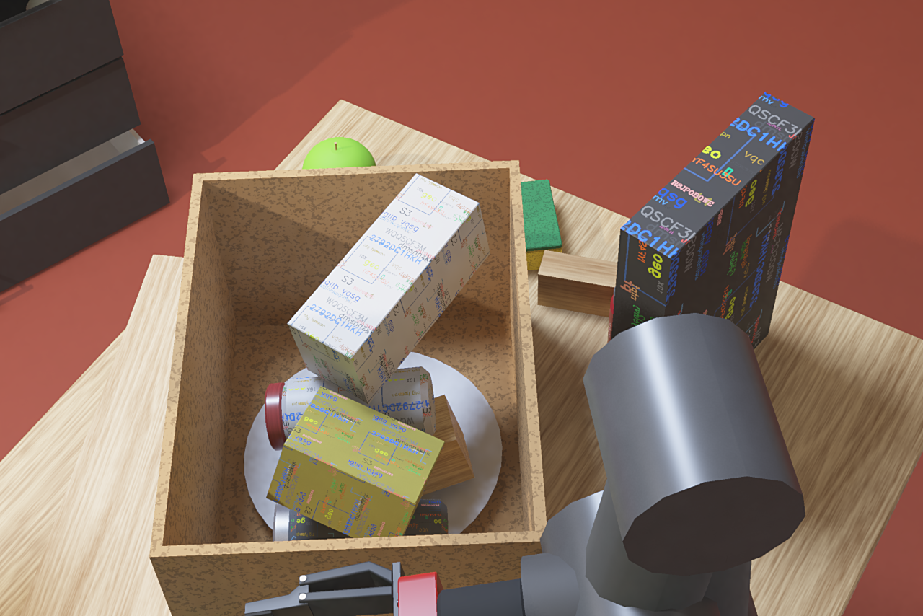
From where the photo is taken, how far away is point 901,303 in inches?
96.08

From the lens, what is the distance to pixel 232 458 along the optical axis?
1425 millimetres

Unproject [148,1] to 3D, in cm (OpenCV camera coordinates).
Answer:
(-63.0, -61.9, 298.3)

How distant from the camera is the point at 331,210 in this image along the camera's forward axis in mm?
1394

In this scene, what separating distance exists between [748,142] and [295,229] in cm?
43.7

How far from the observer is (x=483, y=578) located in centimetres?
115.3

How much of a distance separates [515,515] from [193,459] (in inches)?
12.17

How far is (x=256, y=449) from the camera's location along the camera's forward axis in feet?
4.62

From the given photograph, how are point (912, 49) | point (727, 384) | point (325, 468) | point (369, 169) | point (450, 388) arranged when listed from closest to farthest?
point (727, 384), point (325, 468), point (369, 169), point (450, 388), point (912, 49)

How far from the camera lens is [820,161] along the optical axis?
2650 mm

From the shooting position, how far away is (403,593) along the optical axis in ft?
3.30

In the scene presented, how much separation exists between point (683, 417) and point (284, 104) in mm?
2046

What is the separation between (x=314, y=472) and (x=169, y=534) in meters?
0.12

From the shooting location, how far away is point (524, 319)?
4.084ft

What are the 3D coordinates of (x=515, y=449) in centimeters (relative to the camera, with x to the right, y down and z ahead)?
(5.2, 13.6, 142.3)

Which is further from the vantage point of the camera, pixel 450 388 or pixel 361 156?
pixel 361 156

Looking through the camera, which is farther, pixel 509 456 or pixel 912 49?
pixel 912 49
